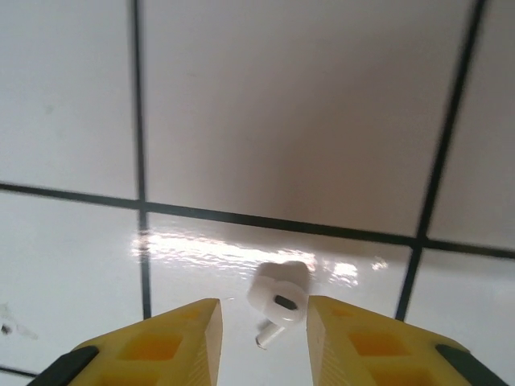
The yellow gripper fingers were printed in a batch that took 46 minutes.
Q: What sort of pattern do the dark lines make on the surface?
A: They form a grid between the pale tiles.
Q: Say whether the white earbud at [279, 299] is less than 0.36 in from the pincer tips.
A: No.
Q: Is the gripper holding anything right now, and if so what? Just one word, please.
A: Nothing
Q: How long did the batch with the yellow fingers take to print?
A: It took 46 minutes.
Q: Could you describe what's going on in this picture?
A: A small white object with a dark oval spot and a short stem, which looks like an earbud, lies on a glossy pale tiled surface with dark lines between the tiles. Two yellow gripper fingers reach in from the bottom edge on either side of it. Bright light reflects off the tiles just behind it.
